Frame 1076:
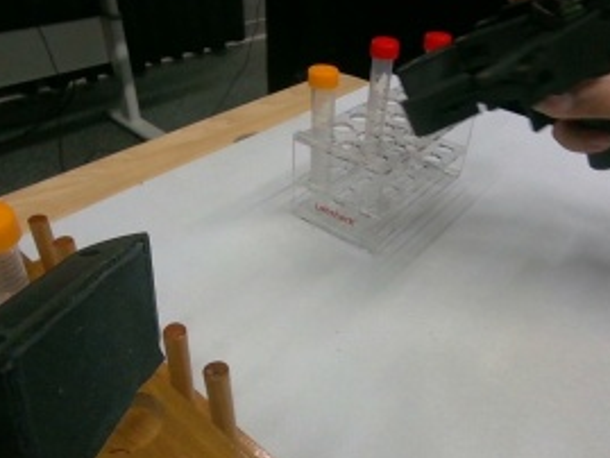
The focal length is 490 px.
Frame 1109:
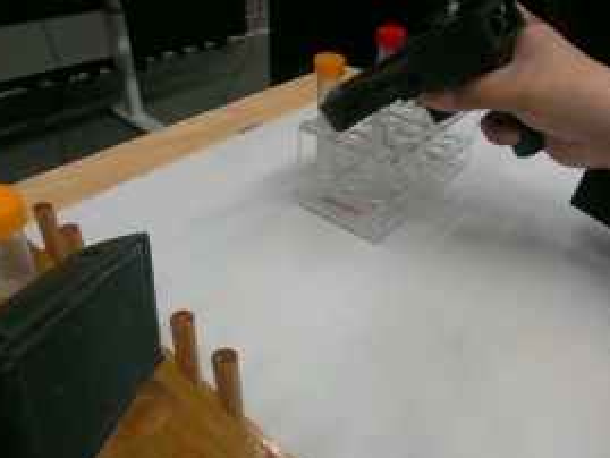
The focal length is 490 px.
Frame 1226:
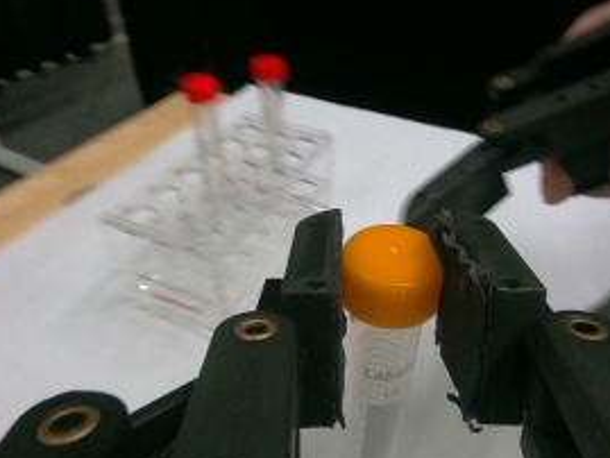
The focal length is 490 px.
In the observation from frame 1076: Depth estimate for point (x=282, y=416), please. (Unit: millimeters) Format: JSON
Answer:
{"estimate_mm": 262}
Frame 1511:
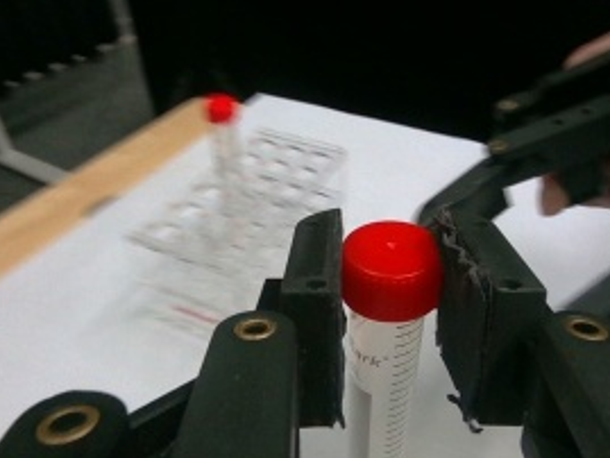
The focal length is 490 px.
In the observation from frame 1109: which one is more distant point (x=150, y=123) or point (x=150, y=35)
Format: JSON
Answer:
{"estimate": "point (x=150, y=35)"}
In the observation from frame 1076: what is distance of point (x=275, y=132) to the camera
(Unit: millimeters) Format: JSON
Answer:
{"estimate_mm": 533}
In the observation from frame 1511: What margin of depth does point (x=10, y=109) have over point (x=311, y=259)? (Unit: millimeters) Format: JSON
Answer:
{"estimate_mm": 1953}
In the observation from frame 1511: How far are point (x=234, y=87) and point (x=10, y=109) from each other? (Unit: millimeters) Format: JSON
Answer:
{"estimate_mm": 1052}
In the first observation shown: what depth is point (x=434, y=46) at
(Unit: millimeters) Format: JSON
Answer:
{"estimate_mm": 395}
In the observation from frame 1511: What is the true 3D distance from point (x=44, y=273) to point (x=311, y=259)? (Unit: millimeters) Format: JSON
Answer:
{"estimate_mm": 368}
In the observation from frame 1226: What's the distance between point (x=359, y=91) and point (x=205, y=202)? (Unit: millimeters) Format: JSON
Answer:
{"estimate_mm": 939}
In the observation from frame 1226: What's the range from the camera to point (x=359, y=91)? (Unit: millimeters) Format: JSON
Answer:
{"estimate_mm": 1179}
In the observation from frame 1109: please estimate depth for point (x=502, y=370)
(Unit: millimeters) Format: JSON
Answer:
{"estimate_mm": 277}
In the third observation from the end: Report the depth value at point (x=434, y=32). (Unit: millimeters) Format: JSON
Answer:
{"estimate_mm": 294}
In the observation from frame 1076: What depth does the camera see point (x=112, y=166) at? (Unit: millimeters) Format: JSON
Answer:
{"estimate_mm": 504}
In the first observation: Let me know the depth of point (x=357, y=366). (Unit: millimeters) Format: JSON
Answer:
{"estimate_mm": 289}
